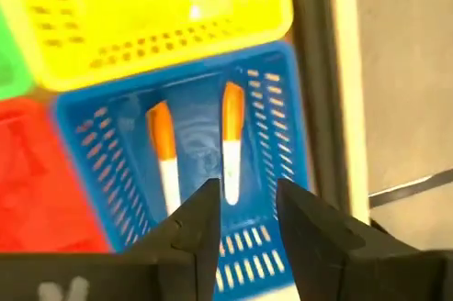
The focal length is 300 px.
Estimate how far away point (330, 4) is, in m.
0.180
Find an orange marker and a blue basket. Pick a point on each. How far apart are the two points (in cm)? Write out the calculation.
Orange marker: pixel (233, 97), depth ≈ 19.0 cm
Blue basket: pixel (101, 111), depth ≈ 17.5 cm
Offset across the image ≈ 7.9 cm
Depth offset = 19.0 - 17.5 = 1.5 cm
Straight-line distance = sqrt(offset across the image^2 + depth offset^2) = sqrt(7.9^2 + 1.5^2) = 8.0 cm
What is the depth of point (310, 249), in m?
0.075
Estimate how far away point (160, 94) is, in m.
0.189
